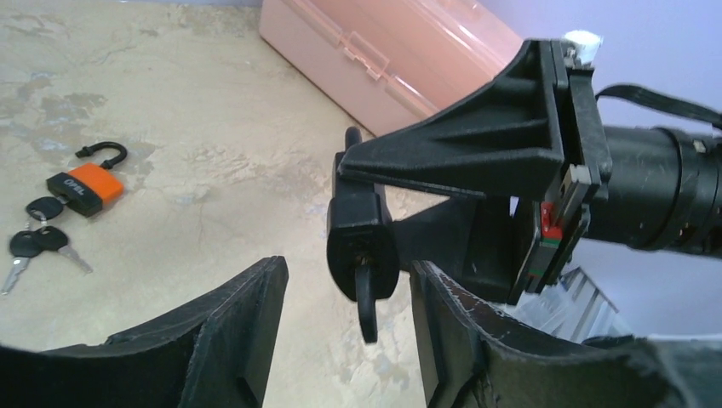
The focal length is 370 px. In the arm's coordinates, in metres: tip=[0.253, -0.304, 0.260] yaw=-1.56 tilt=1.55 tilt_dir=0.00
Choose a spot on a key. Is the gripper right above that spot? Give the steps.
Key: pixel (51, 238)
Where the gripper would land: (347, 266)
Error right in the picture: about -0.182 m
Error up in the picture: about 0.107 m
Picture right, in the arm's axes = (cos(yaw), sin(yaw)) = (cos(-1.56), sin(-1.56)) = (0.011, -1.000)
Picture up, in the arm's axes = (-sin(yaw), cos(yaw)) = (1.000, 0.011)
Move = error right * picture right + error up * picture up = -0.182 * (0.011, -1.000) + 0.107 * (1.000, 0.011) = (0.105, 0.183) m
Goal = tip + move = (0.253, -0.304) + (0.105, 0.183) = (0.358, -0.121) m
Distance to move = sqrt(0.105^2 + 0.183^2) = 0.211 m
Lined up (within 0.02 m)? 0.211 >= 0.02, so no
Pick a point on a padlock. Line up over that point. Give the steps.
Padlock: pixel (86, 187)
Where the gripper would land: (347, 266)
Error right in the picture: about -0.175 m
Error up in the picture: about 0.154 m
Picture right, in the arm's axes = (cos(yaw), sin(yaw)) = (cos(-1.56), sin(-1.56)) = (0.011, -1.000)
Picture up, in the arm's axes = (-sin(yaw), cos(yaw)) = (1.000, 0.011)
Move = error right * picture right + error up * picture up = -0.175 * (0.011, -1.000) + 0.154 * (1.000, 0.011) = (0.152, 0.177) m
Goal = tip + move = (0.253, -0.304) + (0.152, 0.177) = (0.405, -0.127) m
Distance to move = sqrt(0.152^2 + 0.177^2) = 0.233 m
Lined up before the move (within 0.02 m)? 0.233 >= 0.02, so no
